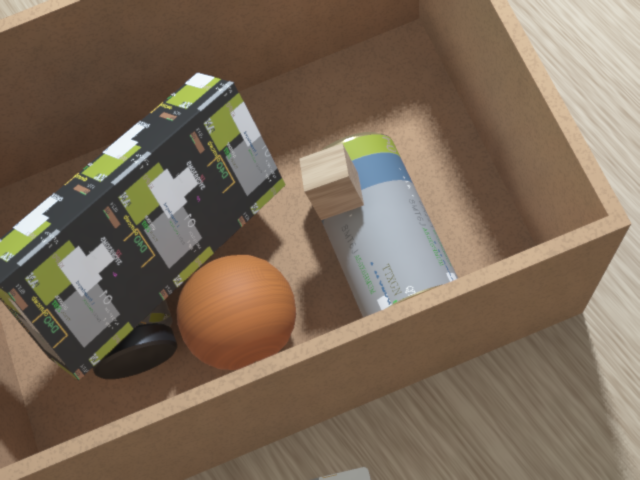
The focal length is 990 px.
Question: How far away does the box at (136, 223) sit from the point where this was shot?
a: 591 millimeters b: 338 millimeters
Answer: a: 591 millimeters

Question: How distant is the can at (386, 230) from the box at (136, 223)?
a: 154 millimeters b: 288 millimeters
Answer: a: 154 millimeters

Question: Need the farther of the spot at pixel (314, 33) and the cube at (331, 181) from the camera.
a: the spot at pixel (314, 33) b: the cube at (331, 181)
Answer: a: the spot at pixel (314, 33)

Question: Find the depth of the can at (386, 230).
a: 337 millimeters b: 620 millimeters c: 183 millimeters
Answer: b: 620 millimeters

